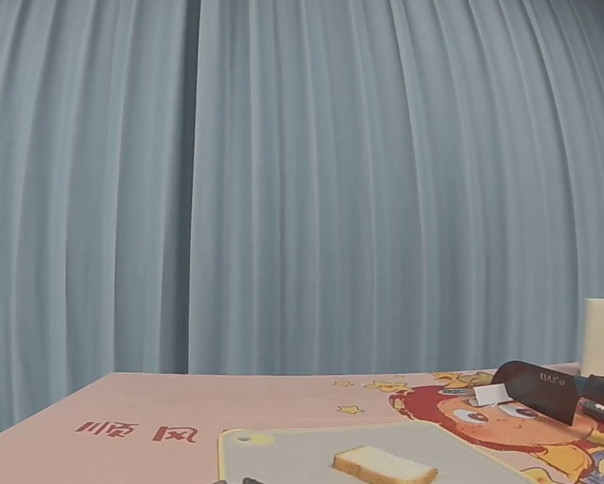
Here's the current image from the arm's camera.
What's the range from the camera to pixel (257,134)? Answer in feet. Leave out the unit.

4.1

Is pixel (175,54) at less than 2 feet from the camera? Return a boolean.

False

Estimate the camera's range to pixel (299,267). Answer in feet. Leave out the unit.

4.0

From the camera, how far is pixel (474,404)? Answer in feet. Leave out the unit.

1.6

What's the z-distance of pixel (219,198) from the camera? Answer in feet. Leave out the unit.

4.0

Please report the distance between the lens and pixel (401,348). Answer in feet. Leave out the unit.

4.0

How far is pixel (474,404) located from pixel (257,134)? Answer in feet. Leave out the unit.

3.4

